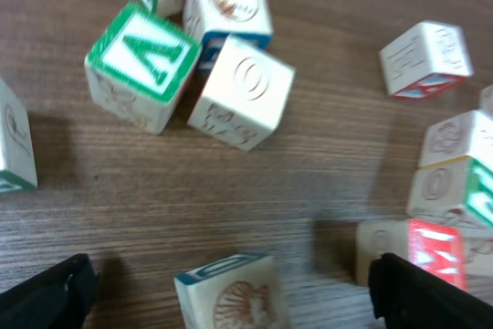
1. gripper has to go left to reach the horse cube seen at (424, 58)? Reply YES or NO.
NO.
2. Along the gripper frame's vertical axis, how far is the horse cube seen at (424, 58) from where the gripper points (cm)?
up 5.4
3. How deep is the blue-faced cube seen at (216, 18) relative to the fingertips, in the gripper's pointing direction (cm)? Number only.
5.8
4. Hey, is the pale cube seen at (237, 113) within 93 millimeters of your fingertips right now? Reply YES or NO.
YES.
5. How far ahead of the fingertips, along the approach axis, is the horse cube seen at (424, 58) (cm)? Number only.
9.6
